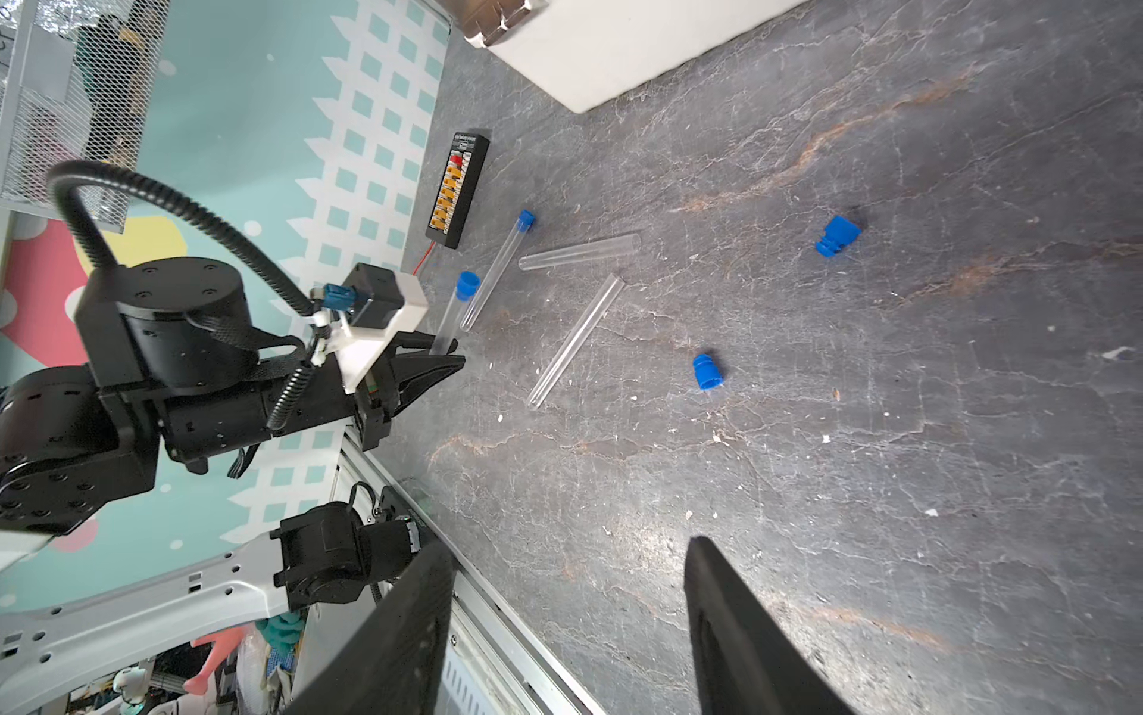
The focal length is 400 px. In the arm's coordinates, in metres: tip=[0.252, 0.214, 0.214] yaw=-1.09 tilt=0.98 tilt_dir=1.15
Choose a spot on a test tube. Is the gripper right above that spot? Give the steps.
Test tube: pixel (613, 284)
Where the gripper would land: (795, 503)
Offset right in the picture ~ -0.126 m
Offset up in the picture ~ 0.164 m
Picture right, in the arm's axes = (cos(yaw), sin(yaw)) = (cos(-1.09), sin(-1.09)) = (0.462, -0.887)
Picture up, in the arm's axes = (-sin(yaw), cos(yaw)) = (0.887, 0.462)
Move = offset right * picture right + offset up * picture up = -0.126 * (0.462, -0.887) + 0.164 * (0.887, 0.462) = (0.087, 0.188) m
New position = tip + move = (0.252, 0.214) + (0.087, 0.188) = (0.339, 0.402) m
Distance to move = sqrt(0.087**2 + 0.188**2) = 0.207 m
Lined up (within 0.02 m)? 0.207 >= 0.02, so no
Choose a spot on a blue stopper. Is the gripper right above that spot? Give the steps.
Blue stopper: pixel (708, 376)
Where the gripper would land: (795, 503)
Offset right in the picture ~ -0.042 m
Offset up in the picture ~ 0.076 m
Picture right, in the arm's axes = (cos(yaw), sin(yaw)) = (cos(-1.09), sin(-1.09)) = (0.462, -0.887)
Picture up, in the arm's axes = (-sin(yaw), cos(yaw)) = (0.887, 0.462)
Move = offset right * picture right + offset up * picture up = -0.042 * (0.462, -0.887) + 0.076 * (0.887, 0.462) = (0.048, 0.072) m
New position = tip + move = (0.252, 0.214) + (0.048, 0.072) = (0.300, 0.286) m
Distance to move = sqrt(0.048**2 + 0.072**2) = 0.087 m
Lined up (within 0.02 m)? 0.087 >= 0.02, so no
